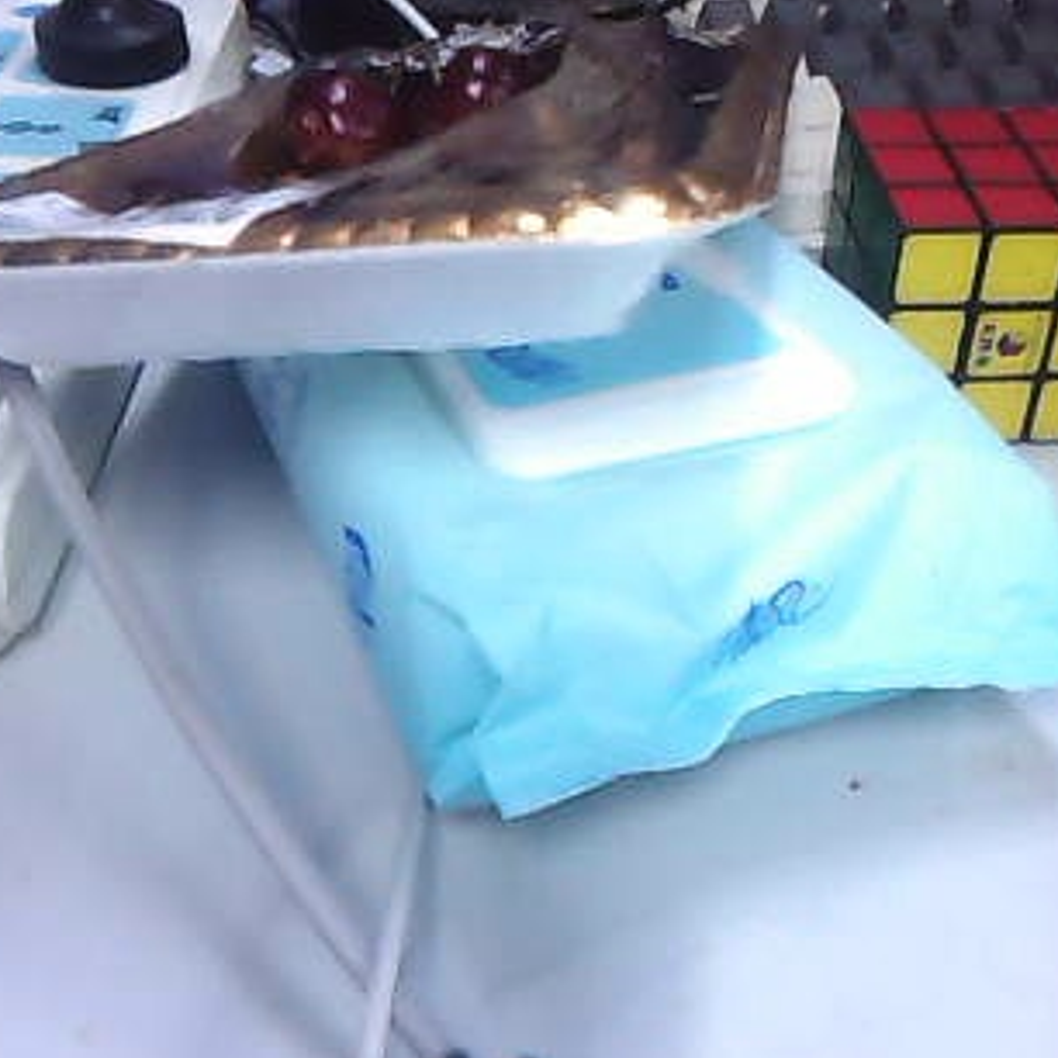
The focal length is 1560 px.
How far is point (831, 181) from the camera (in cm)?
37.1
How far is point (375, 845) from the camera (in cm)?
26.0
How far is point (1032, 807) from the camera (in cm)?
27.0
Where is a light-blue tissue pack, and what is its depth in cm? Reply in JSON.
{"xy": [579, 630], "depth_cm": 24.5}
